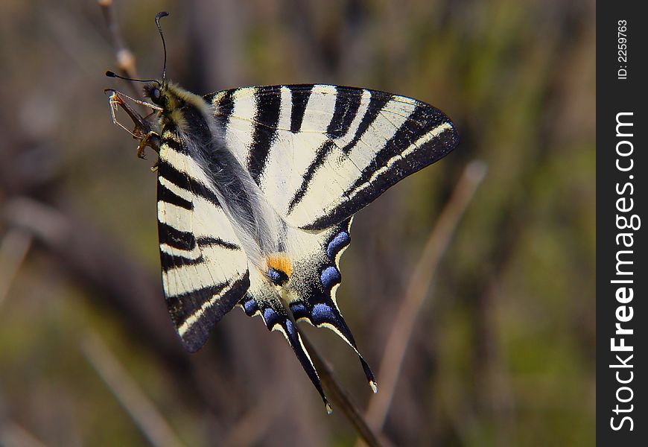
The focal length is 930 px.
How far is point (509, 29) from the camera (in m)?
0.225
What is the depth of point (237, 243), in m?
0.146
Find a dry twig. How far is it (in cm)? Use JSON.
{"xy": [420, 290], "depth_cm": 16.3}
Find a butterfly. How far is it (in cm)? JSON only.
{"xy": [270, 194], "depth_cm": 15.1}
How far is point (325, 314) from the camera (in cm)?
14.1
